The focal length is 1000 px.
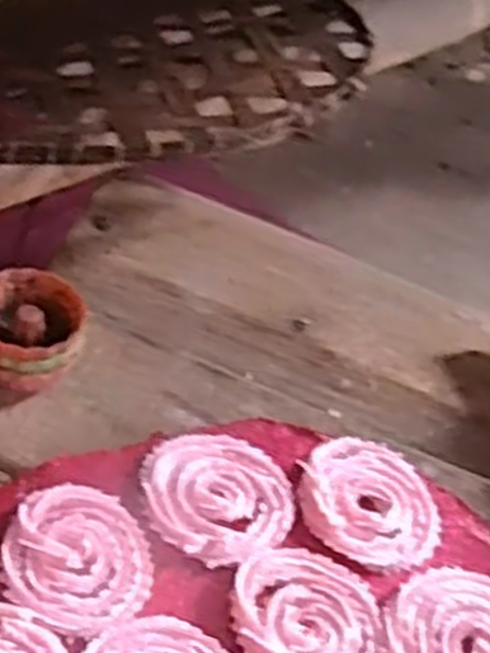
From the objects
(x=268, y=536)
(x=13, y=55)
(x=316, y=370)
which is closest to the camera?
(x=268, y=536)

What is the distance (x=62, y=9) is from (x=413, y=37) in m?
0.277

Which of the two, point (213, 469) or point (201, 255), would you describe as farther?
point (201, 255)

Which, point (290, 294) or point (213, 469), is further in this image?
point (290, 294)

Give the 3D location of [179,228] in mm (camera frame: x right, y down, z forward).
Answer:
(-44, -63, 670)

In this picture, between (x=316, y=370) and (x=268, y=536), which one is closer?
(x=268, y=536)

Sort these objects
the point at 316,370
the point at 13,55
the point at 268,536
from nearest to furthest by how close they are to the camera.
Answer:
the point at 268,536
the point at 316,370
the point at 13,55

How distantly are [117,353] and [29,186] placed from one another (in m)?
0.126

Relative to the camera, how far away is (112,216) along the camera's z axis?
66.6cm

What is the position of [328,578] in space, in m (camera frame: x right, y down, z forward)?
(0.041, 0.125, 0.488)

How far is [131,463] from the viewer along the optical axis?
519mm

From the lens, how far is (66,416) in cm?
53.9

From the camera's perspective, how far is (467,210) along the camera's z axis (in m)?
1.305

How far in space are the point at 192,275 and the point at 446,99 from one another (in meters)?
0.928

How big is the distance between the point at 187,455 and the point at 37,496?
0.275ft

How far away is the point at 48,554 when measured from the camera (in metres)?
0.462

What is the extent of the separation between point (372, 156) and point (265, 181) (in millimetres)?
156

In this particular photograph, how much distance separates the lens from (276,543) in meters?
0.499

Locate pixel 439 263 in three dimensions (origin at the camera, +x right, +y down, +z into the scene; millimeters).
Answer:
(223, -68, 1222)

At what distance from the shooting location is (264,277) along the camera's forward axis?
2.112 feet

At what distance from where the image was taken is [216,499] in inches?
19.87

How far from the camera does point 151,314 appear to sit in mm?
609

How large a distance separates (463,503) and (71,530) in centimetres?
21.8
